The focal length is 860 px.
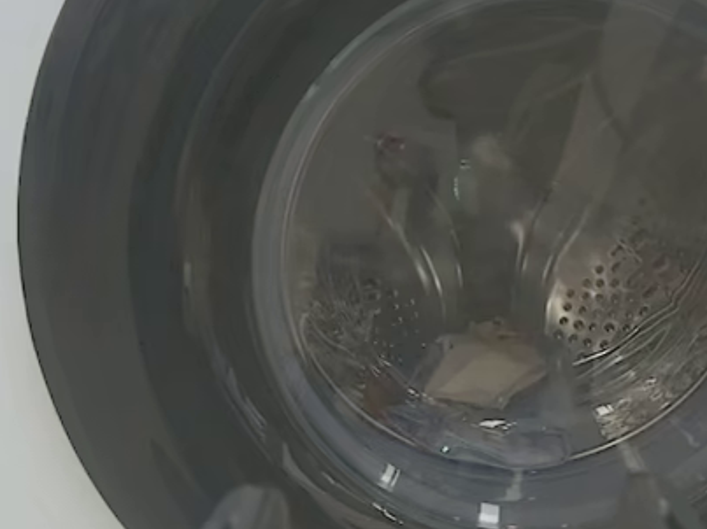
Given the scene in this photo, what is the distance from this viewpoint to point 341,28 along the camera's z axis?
0.382 metres

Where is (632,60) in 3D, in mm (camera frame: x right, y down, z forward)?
(128, -94, 390)

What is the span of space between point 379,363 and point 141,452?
0.126 metres

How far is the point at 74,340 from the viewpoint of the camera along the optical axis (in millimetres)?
400

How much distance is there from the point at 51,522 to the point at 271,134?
238mm

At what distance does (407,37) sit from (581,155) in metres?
0.103

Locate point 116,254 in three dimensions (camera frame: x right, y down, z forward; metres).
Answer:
(-0.101, -0.003, 0.392)

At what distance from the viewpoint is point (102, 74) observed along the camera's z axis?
1.196ft

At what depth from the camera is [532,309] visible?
17.59 inches

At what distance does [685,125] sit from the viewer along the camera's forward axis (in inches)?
15.75

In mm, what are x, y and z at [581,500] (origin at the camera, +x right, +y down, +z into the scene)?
(127, 133, 460)

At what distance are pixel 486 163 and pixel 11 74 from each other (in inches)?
8.38

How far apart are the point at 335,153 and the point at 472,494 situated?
19.9 centimetres

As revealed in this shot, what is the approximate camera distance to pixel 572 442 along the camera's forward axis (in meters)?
0.464

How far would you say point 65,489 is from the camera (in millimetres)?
458

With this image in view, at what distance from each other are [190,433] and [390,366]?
0.108 meters

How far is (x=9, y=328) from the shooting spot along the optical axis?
1.407 feet

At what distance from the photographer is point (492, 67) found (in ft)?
1.315
